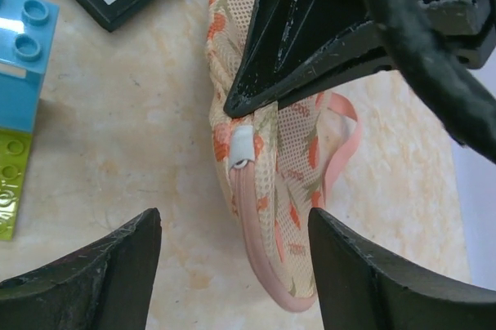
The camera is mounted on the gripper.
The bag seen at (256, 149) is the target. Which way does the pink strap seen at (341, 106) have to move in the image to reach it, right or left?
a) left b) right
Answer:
a
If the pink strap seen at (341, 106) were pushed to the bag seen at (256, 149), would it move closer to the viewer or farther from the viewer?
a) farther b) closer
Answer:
b
